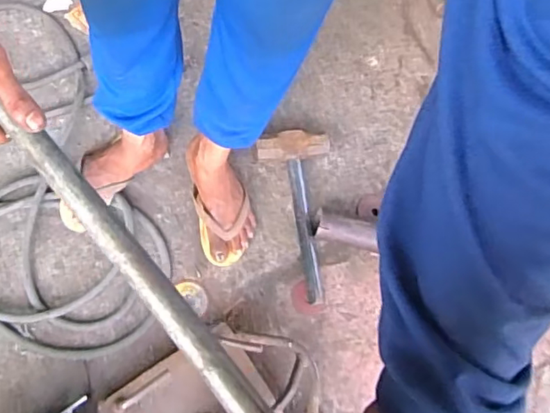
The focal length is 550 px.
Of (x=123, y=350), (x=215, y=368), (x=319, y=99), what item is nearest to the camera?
(x=215, y=368)

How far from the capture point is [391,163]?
43.44 inches

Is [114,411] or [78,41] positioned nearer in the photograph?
[114,411]

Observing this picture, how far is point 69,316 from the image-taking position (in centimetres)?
87.7

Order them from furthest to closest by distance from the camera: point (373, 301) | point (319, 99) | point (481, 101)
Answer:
1. point (319, 99)
2. point (373, 301)
3. point (481, 101)

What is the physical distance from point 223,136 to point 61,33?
46.9cm

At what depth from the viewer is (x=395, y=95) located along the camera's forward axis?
3.811 ft

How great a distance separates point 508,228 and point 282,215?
772mm

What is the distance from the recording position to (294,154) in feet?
3.392

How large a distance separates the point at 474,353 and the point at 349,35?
987 mm

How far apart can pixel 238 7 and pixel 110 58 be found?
0.642ft

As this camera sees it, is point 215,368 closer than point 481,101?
No

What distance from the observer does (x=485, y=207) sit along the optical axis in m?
0.271

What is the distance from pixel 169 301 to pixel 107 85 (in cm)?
47.3

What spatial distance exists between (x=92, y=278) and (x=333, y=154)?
0.514 meters

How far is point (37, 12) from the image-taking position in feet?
3.443

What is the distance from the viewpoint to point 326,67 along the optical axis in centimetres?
115.0

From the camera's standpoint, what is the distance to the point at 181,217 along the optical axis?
999 mm

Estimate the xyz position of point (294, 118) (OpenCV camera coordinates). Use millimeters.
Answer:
(33, -176, 1112)

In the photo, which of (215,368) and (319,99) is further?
(319,99)

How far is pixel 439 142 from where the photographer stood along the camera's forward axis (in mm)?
289

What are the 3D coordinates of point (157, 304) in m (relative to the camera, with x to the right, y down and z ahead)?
(-0.086, 0.071, 0.390)

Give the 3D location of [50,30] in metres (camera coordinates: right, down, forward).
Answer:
(-0.455, -0.358, 1.040)
